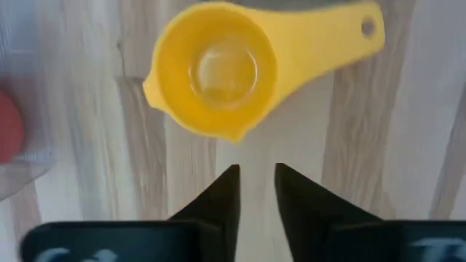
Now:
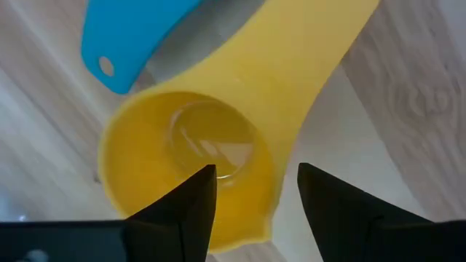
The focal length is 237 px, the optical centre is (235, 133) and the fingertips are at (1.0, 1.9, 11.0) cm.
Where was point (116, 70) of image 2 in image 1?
out of view
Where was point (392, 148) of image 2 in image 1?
[327, 149]
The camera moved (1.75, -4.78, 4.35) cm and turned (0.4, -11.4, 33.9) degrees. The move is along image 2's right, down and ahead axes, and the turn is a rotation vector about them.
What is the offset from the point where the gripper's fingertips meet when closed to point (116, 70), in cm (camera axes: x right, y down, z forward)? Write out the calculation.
In image 1: out of view, so can't triangulate
Depth ≈ 11.3 cm
Right of the camera = (x - centre x) · depth / focal length = (116 - 235) · 11.3 / 237 = -5.7 cm
Down from the camera = (y - centre y) · depth / focal length = (70 - 133) · 11.3 / 237 = -3.0 cm
From the fingertips = (right, down, depth) - fingertips = (-5.7, -3.0, 11.3) - (1.0, 1.9, 11.0) = (-6.7, -4.9, 0.3) cm
If I closed now, would that point be between the fingertips? no
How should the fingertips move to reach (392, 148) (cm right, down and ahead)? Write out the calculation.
In image 1: (327, 149)
Lens distortion: small
Corrected for the turn = (327, 149) rotated by (-0.4, 11.4, -33.9) degrees = (377, 78)
Parallax in y = 78 - 148 = -70 px
Pixels from centre = 78 - 133 = -55 px
Depth = (focal length · move down - pixels from centre · move ahead) / parallax = (237 · (-4.78) - (-55) · 4.35) / (-70) = (-1132.86 - (-239.25)) / (-70) = -893.61 / (-70) = 12.8 cm
Right of the camera = (x - centre x) · depth / focal length = (392 - 235) · 12.8 / 237 = 8.5 cm
Down from the camera = (y - centre y) · depth / focal length = (148 - 133) · 12.8 / 237 = 0.8 cm
From the fingertips = (right, down, depth) - fingertips = (8.5, 0.8, 12.8) - (1.0, 1.9, 11.0) = (7.5, -1.1, 1.8) cm
If I closed now, would that point be between the fingertips? no
